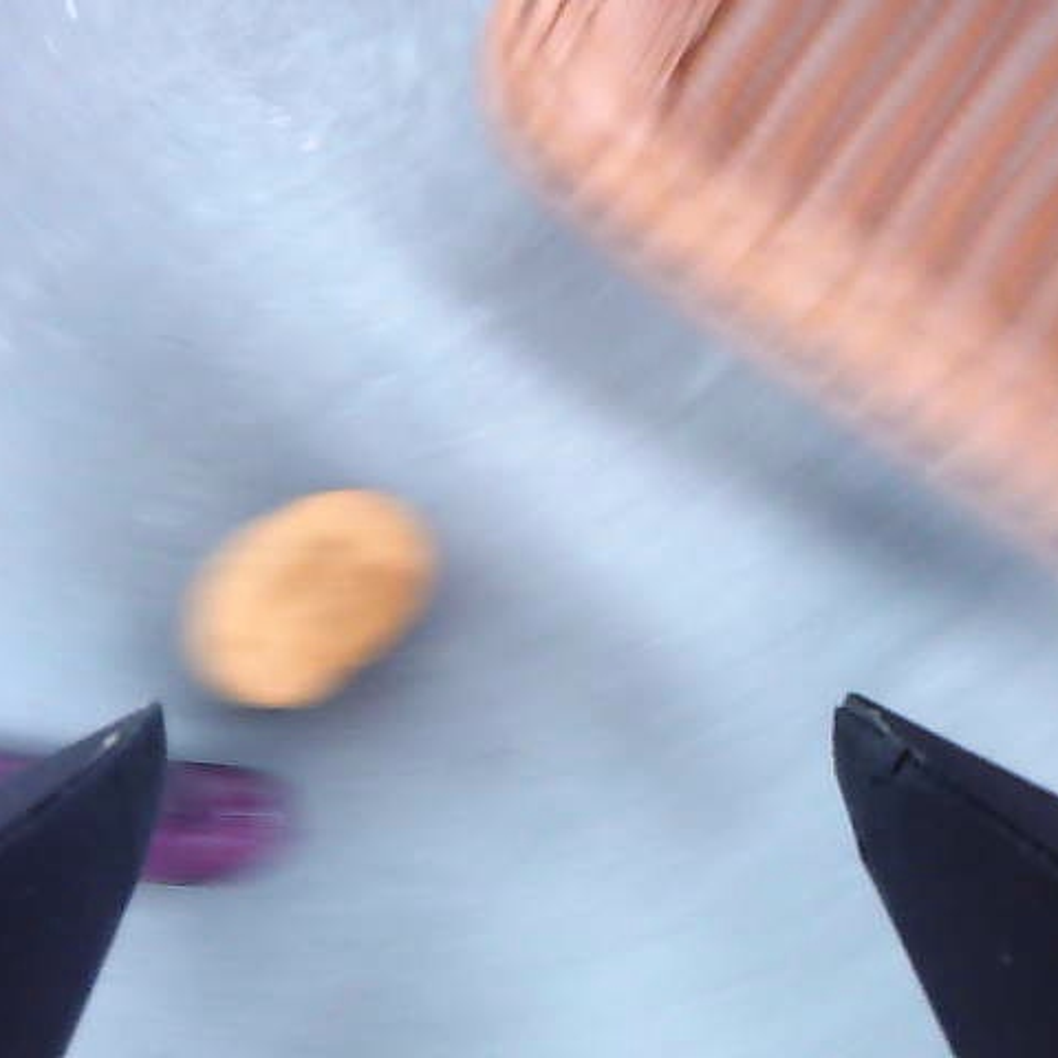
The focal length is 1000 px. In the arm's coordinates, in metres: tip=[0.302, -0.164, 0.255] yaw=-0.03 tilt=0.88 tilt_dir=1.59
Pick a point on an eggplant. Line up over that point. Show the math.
Eggplant: at (208, 821)
Going straight down, the gripper lands at: (548, 957)
Error right in the image: about -0.111 m
Error up in the image: about 0.040 m
Image right, in the arm's axes = (cos(yaw), sin(yaw)) = (cos(-0.03), sin(-0.03)) = (1.000, -0.030)
Image up, in the arm's axes = (-sin(yaw), cos(yaw)) = (0.030, 1.000)
Move = error right * image right + error up * image up = -0.111 * (1.000, -0.030) + 0.040 * (0.030, 1.000) = (-0.110, 0.043) m
Target = tip + move = (0.302, -0.164) + (-0.110, 0.043) = (0.192, -0.121) m
Distance to move = sqrt((-0.110)^2 + 0.043^2) = 0.118 m
Already lined up (within 0.02 m)? 0.118 >= 0.02, so no
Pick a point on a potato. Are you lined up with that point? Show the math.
Potato: at (311, 596)
Going straight down, the gripper lands at: (548, 957)
Error right in the image: about -0.078 m
Error up in the image: about 0.111 m
Image right, in the arm's axes = (cos(yaw), sin(yaw)) = (cos(-0.03), sin(-0.03)) = (1.000, -0.030)
Image up, in the arm's axes = (-sin(yaw), cos(yaw)) = (0.030, 1.000)
Move = error right * image right + error up * image up = -0.078 * (1.000, -0.030) + 0.111 * (0.030, 1.000) = (-0.075, 0.113) m
Target = tip + move = (0.302, -0.164) + (-0.075, 0.113) = (0.227, -0.051) m
Distance to move = sqrt((-0.075)^2 + 0.113^2) = 0.136 m
Lined up (within 0.02 m)? 0.136 >= 0.02, so no
